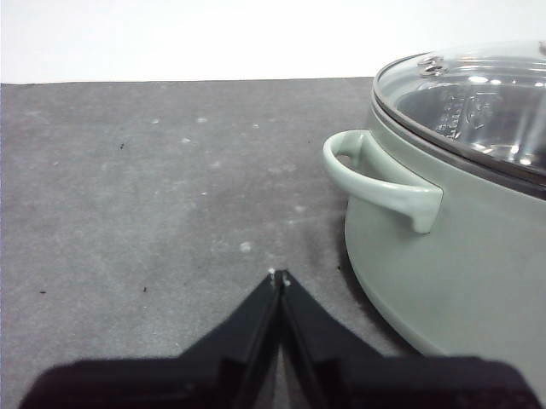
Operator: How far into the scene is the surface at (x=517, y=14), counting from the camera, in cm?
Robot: about 74.9 cm
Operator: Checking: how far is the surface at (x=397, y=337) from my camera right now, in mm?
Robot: about 251 mm
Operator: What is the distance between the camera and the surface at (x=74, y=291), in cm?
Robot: about 28.2 cm
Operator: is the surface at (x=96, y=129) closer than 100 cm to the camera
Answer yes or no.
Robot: yes
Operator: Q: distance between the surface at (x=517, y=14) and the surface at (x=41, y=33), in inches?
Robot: about 34.2 in
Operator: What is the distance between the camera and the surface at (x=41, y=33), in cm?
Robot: about 65.2 cm
